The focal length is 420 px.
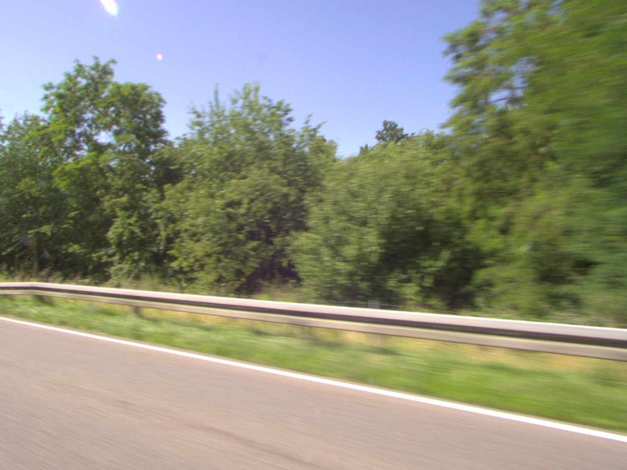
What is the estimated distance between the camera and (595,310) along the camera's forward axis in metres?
9.95

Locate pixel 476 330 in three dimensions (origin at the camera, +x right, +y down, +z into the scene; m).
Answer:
(5.01, 2.82, 12.90)

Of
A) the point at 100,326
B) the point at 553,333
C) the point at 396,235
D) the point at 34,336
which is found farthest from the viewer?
the point at 396,235

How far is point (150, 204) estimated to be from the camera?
21.6m

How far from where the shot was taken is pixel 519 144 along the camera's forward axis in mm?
14233

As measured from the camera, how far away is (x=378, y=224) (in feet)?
46.2

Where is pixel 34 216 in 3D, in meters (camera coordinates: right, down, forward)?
(-15.30, -0.97, 22.30)

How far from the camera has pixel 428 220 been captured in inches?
633

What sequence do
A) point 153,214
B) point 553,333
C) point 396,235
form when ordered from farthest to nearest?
point 153,214 > point 396,235 > point 553,333

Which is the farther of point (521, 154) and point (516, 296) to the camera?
point (521, 154)

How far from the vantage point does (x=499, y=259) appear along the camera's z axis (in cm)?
1580

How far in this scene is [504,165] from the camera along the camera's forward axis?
17.2 m

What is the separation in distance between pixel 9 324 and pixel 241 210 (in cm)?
1167

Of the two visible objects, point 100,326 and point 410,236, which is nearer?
point 100,326

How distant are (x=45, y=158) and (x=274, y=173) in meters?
12.1

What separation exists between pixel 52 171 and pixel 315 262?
17401 millimetres

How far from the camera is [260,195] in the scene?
19566mm

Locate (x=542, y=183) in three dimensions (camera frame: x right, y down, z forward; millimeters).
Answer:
(7405, -1589, 13779)

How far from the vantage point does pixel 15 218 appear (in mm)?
23798

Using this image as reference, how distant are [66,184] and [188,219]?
663cm

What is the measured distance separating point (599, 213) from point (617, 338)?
12.8 feet

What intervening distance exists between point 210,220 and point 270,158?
4.27m

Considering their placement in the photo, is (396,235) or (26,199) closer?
(396,235)
